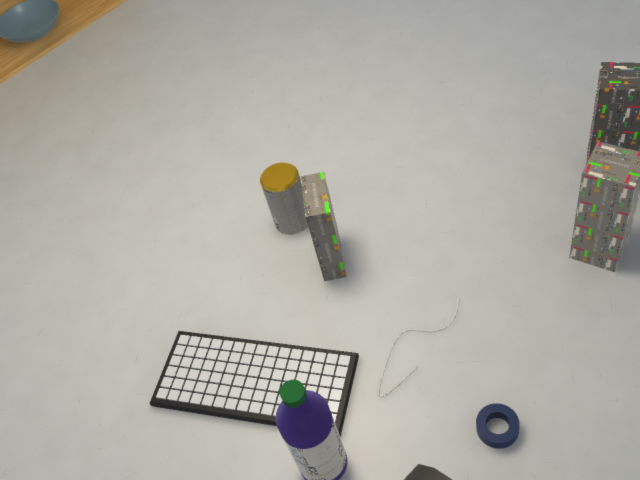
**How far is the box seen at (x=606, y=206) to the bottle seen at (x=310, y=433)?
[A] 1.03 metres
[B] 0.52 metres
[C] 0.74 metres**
B

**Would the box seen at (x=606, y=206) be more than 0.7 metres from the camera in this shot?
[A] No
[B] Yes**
B

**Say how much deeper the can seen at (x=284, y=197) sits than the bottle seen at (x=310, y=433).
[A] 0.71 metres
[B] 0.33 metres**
B

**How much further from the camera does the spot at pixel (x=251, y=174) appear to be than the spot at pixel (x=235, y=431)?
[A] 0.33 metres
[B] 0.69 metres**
A

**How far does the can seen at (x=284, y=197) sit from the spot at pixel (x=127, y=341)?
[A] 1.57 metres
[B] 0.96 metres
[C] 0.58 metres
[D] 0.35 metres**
D

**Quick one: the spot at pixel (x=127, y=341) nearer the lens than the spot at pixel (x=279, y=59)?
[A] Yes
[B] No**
A

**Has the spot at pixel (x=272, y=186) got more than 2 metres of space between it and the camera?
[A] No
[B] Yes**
A

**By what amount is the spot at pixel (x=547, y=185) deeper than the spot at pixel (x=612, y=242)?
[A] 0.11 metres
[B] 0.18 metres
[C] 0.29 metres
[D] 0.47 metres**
B

